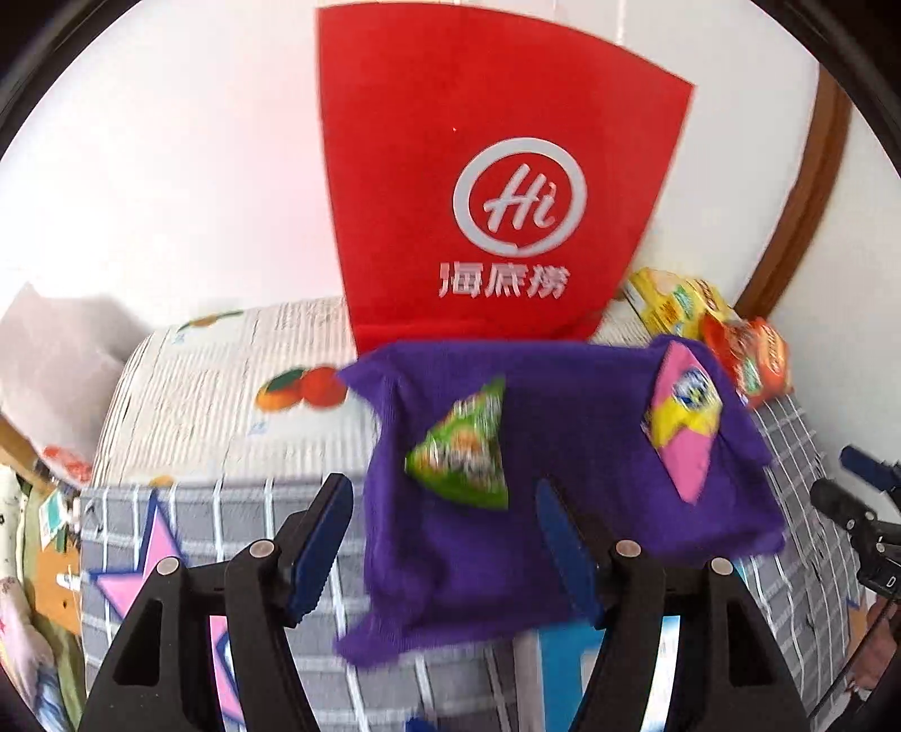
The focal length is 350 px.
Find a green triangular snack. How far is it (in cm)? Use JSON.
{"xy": [458, 456], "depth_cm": 21.0}
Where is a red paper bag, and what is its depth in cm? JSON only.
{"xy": [499, 154], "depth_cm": 15.5}
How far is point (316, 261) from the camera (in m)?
0.316
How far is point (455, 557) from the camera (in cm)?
20.2
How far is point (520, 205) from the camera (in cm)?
18.5
